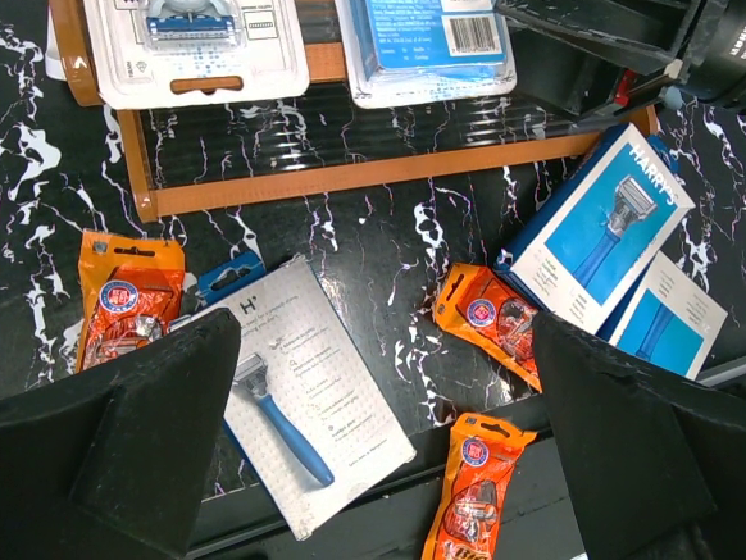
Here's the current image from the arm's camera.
Relative to the gripper, is the blue razor box at x=421, y=1 positioned on the left or the right in this image?
1) right
2) left
Answer:
1) right
moving the gripper right: does that increase its distance from the orange bag at x=130, y=277?
1) No
2) Yes
Answer:
2) Yes
Would a robot that picked up the orange bag at x=130, y=277 and carried it to the blister card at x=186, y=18 need to move it farther from the camera or closer to the camera?
1) farther
2) closer
Answer:
2) closer
Toward which side of the frame must the blister card be moved to get to the blue razor box at x=421, y=1? Pick left or right.
1) left
2) right
Answer:
2) right
Which way does the blister card have to go in the picture to reach the orange bag at x=130, y=277? Up or down?
1) down
2) up
Answer:
1) down
In the image, is the blue razor box at x=421, y=1 down or up with respect to the orange bag at x=130, y=277?
1) up
2) down
Answer:
1) up
